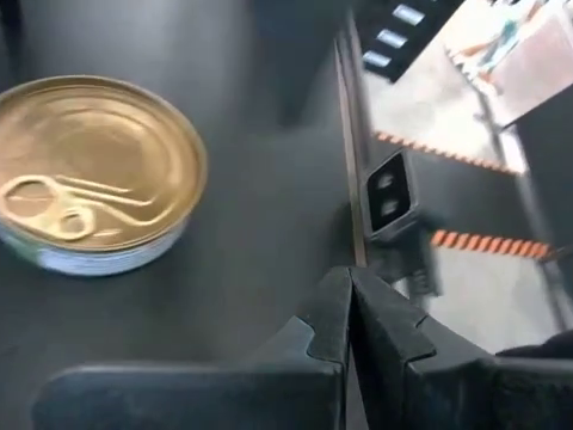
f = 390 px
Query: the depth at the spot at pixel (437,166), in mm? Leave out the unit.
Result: 1661
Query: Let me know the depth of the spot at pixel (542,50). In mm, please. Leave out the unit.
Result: 2863
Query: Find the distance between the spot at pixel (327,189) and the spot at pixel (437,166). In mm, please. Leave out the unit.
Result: 1561
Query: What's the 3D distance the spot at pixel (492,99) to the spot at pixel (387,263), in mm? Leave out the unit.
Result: 2364
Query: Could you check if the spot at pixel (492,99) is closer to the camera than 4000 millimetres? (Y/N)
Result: Y
